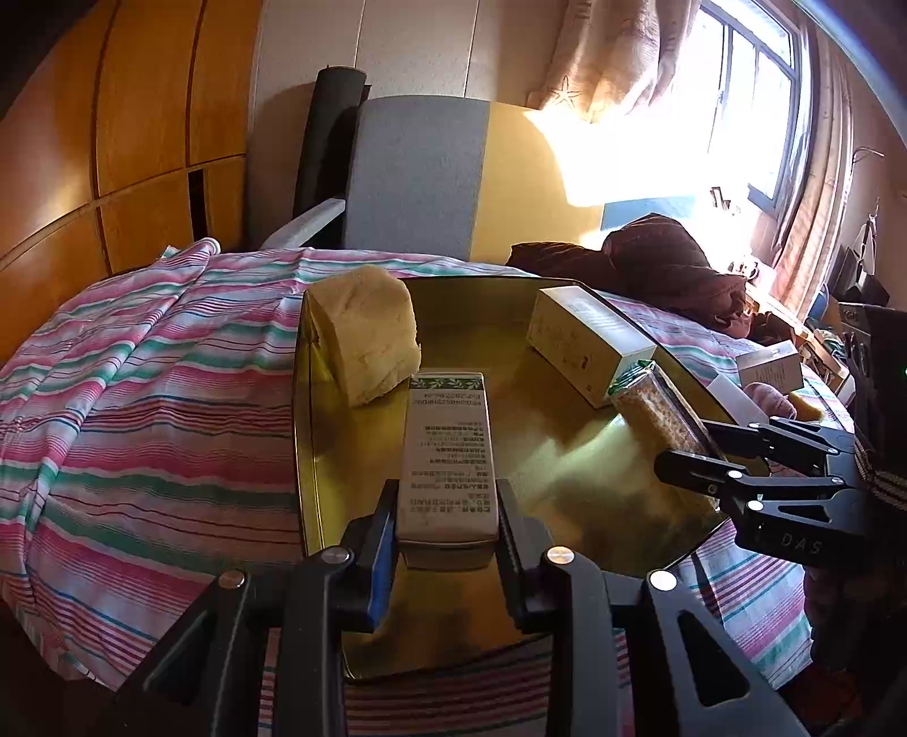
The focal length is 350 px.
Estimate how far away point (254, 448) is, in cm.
20.0
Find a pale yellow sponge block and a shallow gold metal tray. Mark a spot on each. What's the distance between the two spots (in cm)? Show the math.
Pale yellow sponge block: pixel (360, 310), depth: about 19.6 cm
Shallow gold metal tray: pixel (574, 464), depth: about 21.1 cm
Offset across the image: about 16.3 cm
Depth offset = 21.1 - 19.6 = 1.5 cm
Straight-line distance = sqrt(offset across the image^2 + depth offset^2) = sqrt(16.3^2 + 1.5^2) = 16.4 cm
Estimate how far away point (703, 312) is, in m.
0.468
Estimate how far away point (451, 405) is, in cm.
12.7
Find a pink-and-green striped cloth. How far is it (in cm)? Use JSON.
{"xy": [146, 431], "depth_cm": 18.6}
